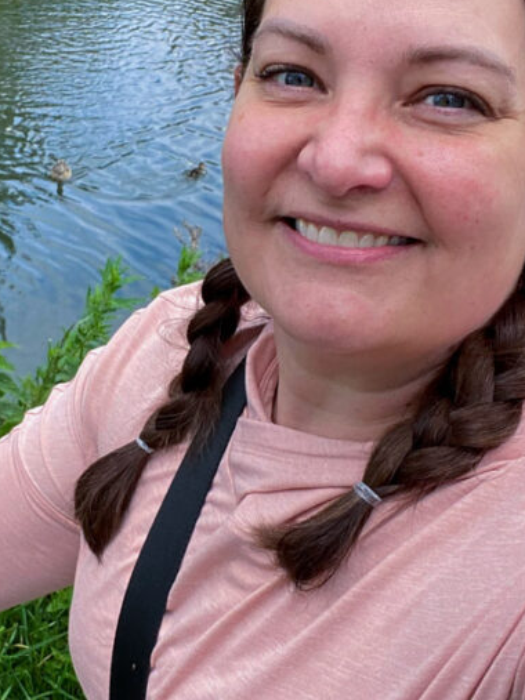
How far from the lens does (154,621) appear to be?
3.88 ft

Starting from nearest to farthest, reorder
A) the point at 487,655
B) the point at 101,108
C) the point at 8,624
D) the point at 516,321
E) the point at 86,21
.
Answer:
the point at 487,655 → the point at 516,321 → the point at 8,624 → the point at 101,108 → the point at 86,21

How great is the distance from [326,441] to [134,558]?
243 millimetres

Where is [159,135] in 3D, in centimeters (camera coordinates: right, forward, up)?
(-68, 809, 140)

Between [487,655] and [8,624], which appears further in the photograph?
[8,624]

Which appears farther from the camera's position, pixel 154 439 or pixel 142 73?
pixel 142 73

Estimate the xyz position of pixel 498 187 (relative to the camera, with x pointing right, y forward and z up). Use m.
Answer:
(0.21, 1.11, 0.14)

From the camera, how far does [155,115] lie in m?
8.38

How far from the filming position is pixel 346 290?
1131 millimetres

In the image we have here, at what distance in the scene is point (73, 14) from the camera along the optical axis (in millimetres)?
10252

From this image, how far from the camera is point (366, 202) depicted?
1.12 m

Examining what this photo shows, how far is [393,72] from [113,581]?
58 centimetres

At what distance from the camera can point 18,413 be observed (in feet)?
11.1

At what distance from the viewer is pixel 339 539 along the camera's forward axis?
1.07 meters

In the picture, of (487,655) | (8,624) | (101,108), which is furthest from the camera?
(101,108)

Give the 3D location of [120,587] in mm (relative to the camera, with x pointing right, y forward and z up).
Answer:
(-146, 1268, -245)

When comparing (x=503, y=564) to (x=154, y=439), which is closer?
(x=503, y=564)

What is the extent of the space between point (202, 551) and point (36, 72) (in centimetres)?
819

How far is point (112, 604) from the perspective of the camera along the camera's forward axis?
4.17ft

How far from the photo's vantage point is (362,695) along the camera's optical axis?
3.40 ft

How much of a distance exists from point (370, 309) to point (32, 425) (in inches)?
20.8

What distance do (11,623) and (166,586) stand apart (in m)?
2.14

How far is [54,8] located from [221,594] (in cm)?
985
